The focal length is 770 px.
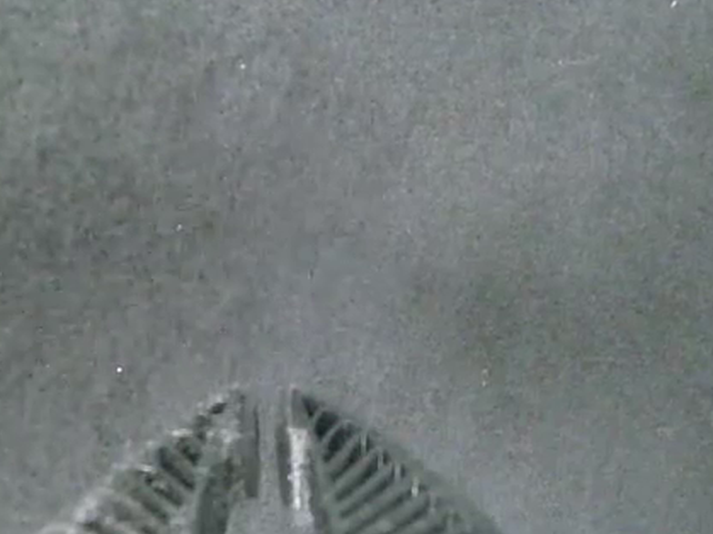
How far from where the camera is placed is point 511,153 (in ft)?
0.668

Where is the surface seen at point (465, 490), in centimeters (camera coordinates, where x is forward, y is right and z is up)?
(20.3, 2.9, -5.9)

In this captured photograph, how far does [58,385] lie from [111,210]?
0.045 meters

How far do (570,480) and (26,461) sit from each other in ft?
0.461

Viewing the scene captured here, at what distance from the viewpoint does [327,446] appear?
114 millimetres

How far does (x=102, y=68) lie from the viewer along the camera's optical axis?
0.188 m

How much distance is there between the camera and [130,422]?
190 millimetres

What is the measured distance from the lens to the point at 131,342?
190mm

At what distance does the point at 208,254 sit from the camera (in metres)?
0.192

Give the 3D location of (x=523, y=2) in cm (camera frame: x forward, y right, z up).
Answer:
(20.4, 4.2, 6.7)

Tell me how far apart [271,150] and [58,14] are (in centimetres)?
6.0

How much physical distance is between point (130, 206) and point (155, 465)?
0.322ft

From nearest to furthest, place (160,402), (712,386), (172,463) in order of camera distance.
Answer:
1. (172,463)
2. (160,402)
3. (712,386)

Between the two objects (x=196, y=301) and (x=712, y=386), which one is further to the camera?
(x=712, y=386)

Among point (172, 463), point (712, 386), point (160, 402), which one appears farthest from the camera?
point (712, 386)

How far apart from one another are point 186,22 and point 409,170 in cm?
6.6

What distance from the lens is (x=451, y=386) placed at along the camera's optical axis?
0.662 feet

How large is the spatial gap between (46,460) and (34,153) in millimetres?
75

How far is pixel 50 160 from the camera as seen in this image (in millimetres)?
186

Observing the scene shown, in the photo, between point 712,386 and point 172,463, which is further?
point 712,386

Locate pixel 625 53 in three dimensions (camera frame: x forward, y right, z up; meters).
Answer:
(0.208, 0.069, 0.055)

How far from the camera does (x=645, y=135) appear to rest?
209mm

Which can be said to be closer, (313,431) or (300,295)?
(313,431)
